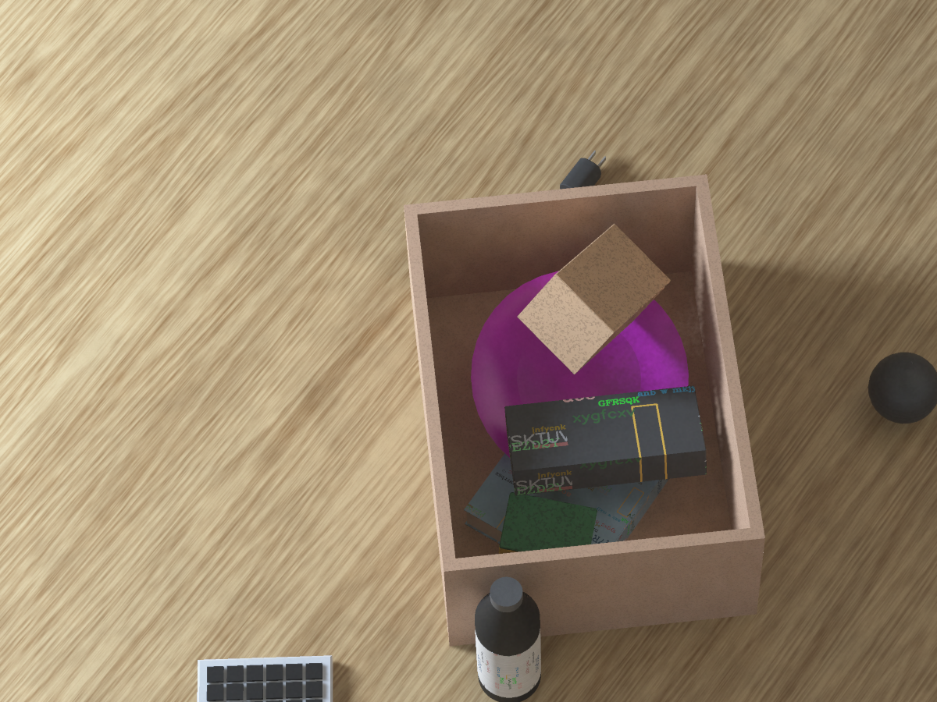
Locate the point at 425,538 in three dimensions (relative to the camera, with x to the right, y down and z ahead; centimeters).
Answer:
(-4.3, 18.5, 341.9)

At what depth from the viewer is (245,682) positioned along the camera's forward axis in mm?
3334

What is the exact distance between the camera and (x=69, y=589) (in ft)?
11.164

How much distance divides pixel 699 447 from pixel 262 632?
1.514 ft

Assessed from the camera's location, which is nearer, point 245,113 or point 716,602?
point 716,602

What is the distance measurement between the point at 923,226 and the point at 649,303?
1.158 ft

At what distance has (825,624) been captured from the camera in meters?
3.363

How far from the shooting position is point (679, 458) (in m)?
3.325

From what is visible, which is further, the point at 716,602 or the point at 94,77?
the point at 94,77

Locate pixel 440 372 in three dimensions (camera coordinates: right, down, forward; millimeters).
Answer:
(-28, 22, 3505)

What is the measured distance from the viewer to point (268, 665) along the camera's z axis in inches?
131.46

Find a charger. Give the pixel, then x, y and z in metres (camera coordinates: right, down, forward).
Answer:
[583, 173], at (0.119, -0.184, 3.586)

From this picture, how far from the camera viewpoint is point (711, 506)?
11.235 ft

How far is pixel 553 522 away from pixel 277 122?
591 mm

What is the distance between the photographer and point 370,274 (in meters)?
3.566

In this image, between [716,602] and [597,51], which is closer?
[716,602]

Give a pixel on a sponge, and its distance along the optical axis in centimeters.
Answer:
[545,524], 333.6 centimeters

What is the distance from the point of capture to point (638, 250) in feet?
11.101

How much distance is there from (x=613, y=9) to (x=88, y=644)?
0.904m
